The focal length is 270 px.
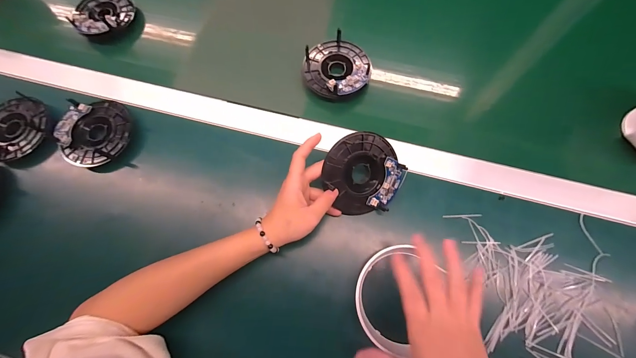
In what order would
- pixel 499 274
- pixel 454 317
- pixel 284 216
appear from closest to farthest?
pixel 454 317 → pixel 284 216 → pixel 499 274

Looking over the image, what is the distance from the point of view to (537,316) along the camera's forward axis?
0.315 metres

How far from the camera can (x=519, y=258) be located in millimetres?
333

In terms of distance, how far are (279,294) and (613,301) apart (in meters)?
0.401

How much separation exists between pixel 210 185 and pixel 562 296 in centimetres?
46.5

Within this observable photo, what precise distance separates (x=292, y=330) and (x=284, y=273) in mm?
71

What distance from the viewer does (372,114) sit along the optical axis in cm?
44.0

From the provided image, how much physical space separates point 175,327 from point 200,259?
8.3 cm

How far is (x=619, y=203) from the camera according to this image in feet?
1.121

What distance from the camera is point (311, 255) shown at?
1.137 ft

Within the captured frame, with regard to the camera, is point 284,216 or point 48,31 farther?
point 48,31

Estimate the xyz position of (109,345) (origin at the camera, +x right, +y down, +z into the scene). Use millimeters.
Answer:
(-191, 152, 247)

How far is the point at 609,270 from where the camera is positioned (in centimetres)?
38.3

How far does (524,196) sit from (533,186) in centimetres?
2.2

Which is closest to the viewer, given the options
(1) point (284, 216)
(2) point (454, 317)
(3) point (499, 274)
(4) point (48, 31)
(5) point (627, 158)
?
(2) point (454, 317)

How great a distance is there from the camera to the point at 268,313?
0.339m

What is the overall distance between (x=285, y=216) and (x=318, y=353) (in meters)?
0.182

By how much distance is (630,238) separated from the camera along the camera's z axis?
38.3 cm

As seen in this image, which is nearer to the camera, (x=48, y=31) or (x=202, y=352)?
(x=202, y=352)

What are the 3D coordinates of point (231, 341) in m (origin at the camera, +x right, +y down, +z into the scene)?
(-0.105, 0.196, 0.326)

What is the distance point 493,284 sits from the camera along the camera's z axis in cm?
32.6

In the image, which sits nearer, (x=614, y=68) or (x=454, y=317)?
(x=454, y=317)

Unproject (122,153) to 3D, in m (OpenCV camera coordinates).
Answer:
(-0.280, -0.036, 0.387)
